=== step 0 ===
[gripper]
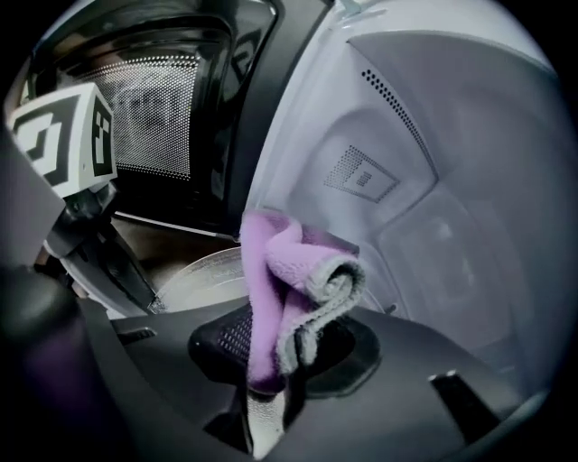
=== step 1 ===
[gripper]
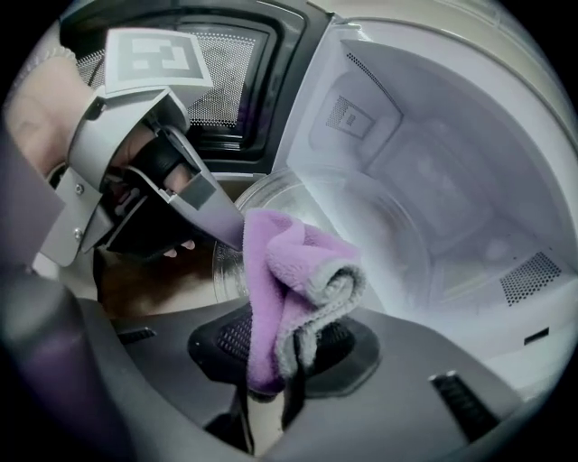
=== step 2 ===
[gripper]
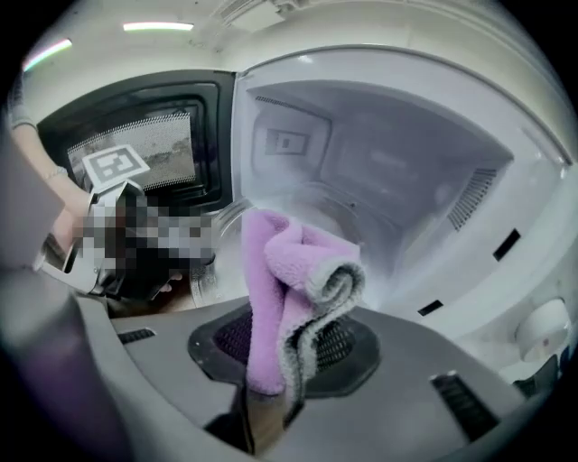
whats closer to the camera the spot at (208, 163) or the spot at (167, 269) spot at (167, 269)
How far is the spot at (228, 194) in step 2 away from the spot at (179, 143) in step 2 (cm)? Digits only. 12.3
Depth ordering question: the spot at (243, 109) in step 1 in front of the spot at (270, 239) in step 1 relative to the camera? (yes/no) No.
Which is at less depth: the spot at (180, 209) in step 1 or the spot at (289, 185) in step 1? spot at (180, 209) in step 1
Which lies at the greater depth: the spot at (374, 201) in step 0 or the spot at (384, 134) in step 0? spot at (374, 201) in step 0
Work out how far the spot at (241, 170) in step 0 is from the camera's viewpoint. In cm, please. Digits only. 10.4
